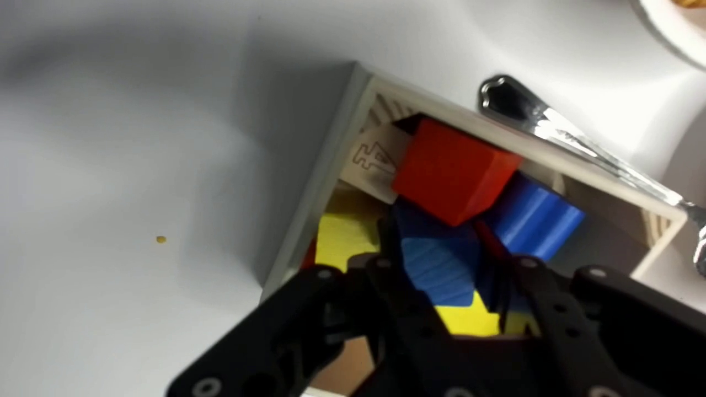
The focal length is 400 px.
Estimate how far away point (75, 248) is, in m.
0.205
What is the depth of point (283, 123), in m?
0.189
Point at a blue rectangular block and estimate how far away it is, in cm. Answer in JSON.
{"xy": [439, 270], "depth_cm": 14.9}
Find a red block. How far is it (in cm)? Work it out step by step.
Location: (452, 171)
Edge pixels: (435, 217), (472, 136)
Span in the image = sqrt((472 - 435)^2 + (217 - 136)^2) = 89 px
Physical span ≈ 3.1 cm
Distance = focal length * physical span / span in the image = 400 * 3.1 / 89 = 13.9 cm
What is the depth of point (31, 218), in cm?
19.7
